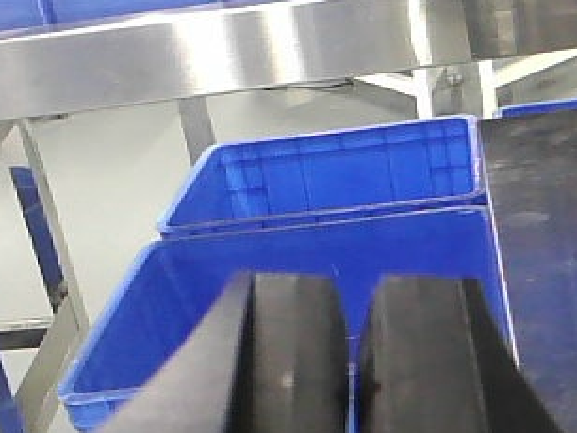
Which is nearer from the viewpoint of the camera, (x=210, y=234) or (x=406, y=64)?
(x=406, y=64)

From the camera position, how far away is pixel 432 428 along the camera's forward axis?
3.52 inches

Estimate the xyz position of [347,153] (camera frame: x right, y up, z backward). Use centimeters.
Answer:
(9.0, 9.5, -139.3)

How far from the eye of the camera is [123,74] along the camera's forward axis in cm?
66.4

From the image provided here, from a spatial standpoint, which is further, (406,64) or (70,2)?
(70,2)

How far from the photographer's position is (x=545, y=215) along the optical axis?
497 mm

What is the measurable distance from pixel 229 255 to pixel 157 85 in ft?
1.622

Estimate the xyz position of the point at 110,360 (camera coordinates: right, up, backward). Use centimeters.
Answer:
(-17.6, -14.2, -95.1)

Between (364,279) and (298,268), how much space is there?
0.082 m

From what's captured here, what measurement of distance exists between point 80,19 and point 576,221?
1.310 feet

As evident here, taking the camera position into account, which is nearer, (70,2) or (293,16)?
(293,16)

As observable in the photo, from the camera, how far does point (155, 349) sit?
1.053 m

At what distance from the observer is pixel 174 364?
101 mm

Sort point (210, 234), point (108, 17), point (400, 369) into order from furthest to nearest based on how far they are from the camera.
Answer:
point (210, 234)
point (108, 17)
point (400, 369)

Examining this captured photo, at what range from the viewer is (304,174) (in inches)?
55.64

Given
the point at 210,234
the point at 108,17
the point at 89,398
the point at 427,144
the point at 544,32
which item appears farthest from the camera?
the point at 427,144

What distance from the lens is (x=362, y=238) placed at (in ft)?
3.690

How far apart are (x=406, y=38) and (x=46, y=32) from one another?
0.256 meters

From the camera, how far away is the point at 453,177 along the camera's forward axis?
4.559 ft

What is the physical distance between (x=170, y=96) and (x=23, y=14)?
0.138 metres

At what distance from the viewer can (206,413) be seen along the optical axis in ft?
0.283

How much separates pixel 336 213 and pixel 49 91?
513 millimetres

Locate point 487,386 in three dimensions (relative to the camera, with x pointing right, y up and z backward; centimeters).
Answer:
(2.0, -1.7, -9.4)
